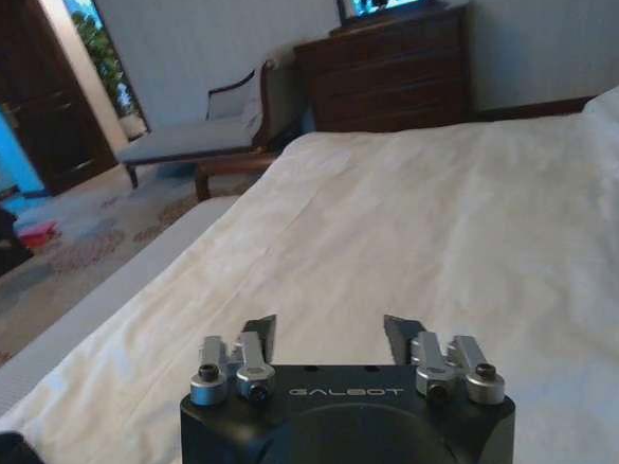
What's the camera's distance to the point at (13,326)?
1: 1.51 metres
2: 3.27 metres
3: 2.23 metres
3
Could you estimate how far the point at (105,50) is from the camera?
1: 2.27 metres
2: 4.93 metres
2
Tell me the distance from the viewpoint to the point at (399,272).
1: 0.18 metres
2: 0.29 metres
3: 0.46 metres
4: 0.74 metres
4
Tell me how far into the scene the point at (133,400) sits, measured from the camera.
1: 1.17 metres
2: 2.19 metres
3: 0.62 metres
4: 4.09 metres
3
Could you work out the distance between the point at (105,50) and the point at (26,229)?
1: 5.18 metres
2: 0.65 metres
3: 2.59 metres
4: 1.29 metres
3
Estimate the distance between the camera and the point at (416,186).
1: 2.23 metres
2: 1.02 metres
2
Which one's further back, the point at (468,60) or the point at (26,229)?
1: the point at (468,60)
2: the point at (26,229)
2
